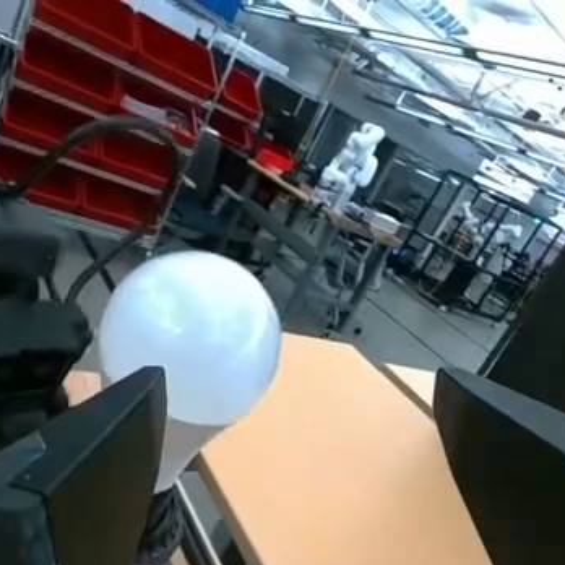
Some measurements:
The lateral correction needed for the white bulb located at (x=187, y=357) is to the left.
